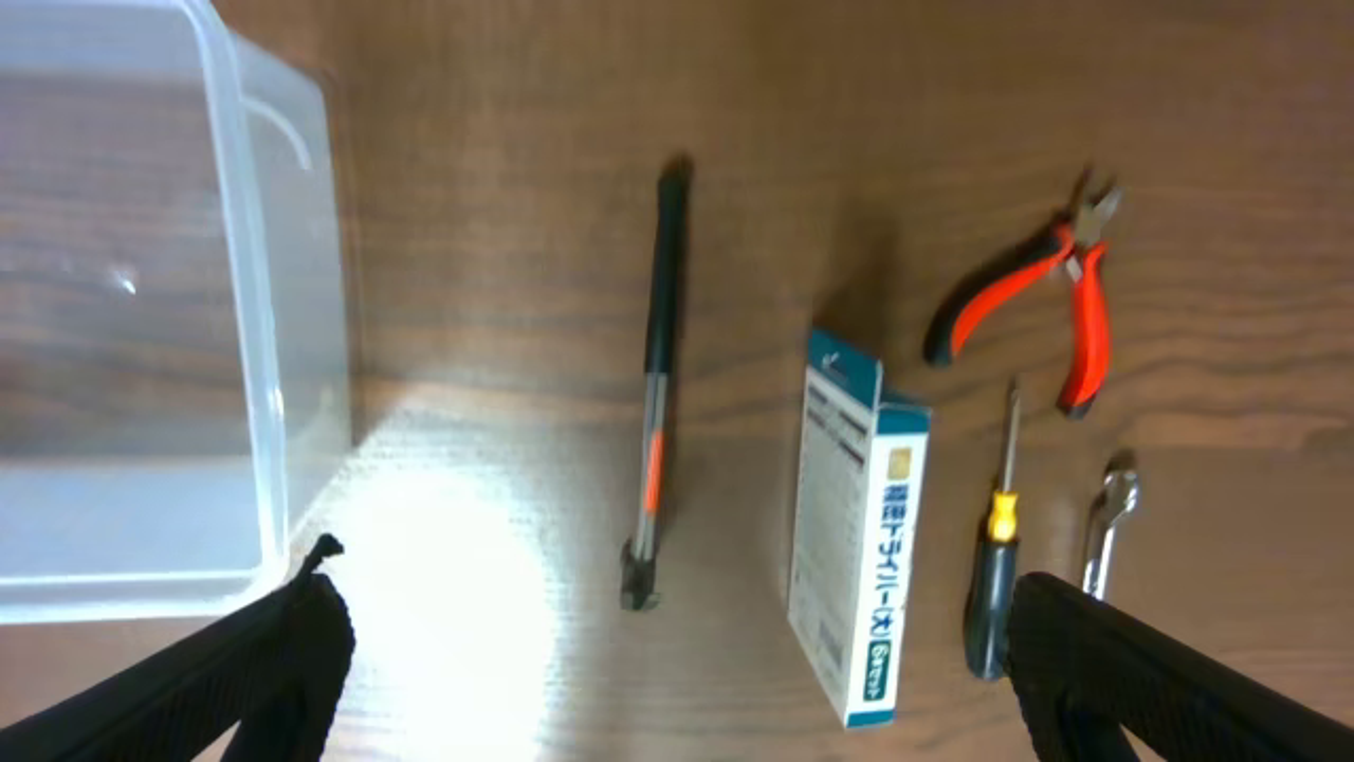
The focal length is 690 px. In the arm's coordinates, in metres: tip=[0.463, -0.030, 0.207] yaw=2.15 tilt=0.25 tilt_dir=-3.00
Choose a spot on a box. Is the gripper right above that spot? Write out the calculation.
Box: at (868, 426)
Spot straight below the gripper: (620, 360)
Gap right in the picture ≈ 0.085 m
Gap up in the picture ≈ -0.013 m
Picture right, in the arm's axes = (cos(yaw), sin(yaw)) = (cos(2.15), sin(2.15)) = (-0.547, 0.837)
Picture up, in the arm's axes = (-sin(yaw), cos(yaw)) = (-0.837, -0.547)
Move = gap right · picture right + gap up · picture up = 0.085 · (-0.547, 0.837) + (-0.013) · (-0.837, -0.547) = (-0.036, 0.078) m
Goal = tip + move = (0.463, -0.030) + (-0.036, 0.078) = (0.427, 0.048) m
Distance to move = √((-0.036)² + 0.078²) = 0.086 m
Lined up (within 0.02 m)? 0.086 ≥ 0.02, so no
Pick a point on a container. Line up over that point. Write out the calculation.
Container: at (176, 437)
Spot straight below the gripper: (620, 360)
Gap right in the picture ≈ -0.195 m
Gap up in the picture ≈ -0.033 m
Picture right, in the arm's axes = (cos(yaw), sin(yaw)) = (cos(2.15), sin(2.15)) = (-0.547, 0.837)
Picture up, in the arm's axes = (-sin(yaw), cos(yaw)) = (-0.837, -0.547)
Move = gap right · picture right + gap up · picture up = -0.195 · (-0.547, 0.837) + (-0.033) · (-0.837, -0.547) = (0.134, -0.145) m
Goal = tip + move = (0.463, -0.030) + (0.134, -0.145) = (0.597, -0.175) m
Distance to move = √(0.134² + (-0.145)²) = 0.197 m
Already lined up (within 0.02 m)? 0.197 ≥ 0.02, so no
